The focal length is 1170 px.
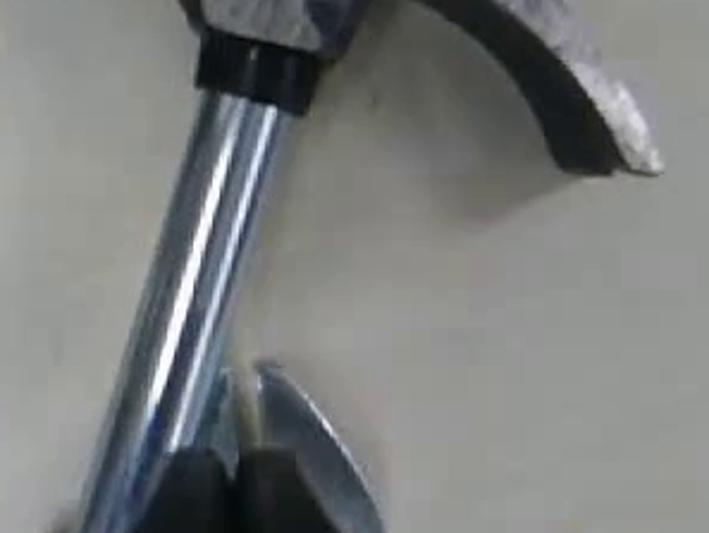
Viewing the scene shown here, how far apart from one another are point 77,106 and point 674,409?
9.9 centimetres

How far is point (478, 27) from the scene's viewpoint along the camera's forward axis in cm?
15.5

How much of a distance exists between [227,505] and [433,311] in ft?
0.258

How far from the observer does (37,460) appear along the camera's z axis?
17.3 cm

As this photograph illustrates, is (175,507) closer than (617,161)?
Yes

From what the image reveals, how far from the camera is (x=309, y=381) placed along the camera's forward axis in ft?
0.578

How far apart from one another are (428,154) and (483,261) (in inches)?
0.70

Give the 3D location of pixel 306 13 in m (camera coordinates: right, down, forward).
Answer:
(-0.006, -0.032, 0.147)

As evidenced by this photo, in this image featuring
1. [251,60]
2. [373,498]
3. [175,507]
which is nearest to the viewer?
[175,507]

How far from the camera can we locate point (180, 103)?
168mm

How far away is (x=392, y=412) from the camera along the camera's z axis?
17.8 centimetres

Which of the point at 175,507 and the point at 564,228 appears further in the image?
the point at 564,228

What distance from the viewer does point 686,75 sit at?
0.579 ft

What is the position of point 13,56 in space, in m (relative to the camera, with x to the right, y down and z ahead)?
(-0.049, -0.030, 0.164)

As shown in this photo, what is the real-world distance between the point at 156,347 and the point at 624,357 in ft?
0.227

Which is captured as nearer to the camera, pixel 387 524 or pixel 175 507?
pixel 175 507

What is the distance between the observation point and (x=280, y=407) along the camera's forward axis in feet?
0.567

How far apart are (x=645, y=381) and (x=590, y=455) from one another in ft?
0.045

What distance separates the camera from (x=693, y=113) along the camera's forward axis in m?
0.177

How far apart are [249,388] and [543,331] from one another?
0.145 feet

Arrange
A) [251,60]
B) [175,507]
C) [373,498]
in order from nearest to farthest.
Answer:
[175,507], [251,60], [373,498]

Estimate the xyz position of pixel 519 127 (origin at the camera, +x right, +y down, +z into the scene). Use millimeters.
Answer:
(24, -20, 175)

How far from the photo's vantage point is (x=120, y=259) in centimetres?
17.0
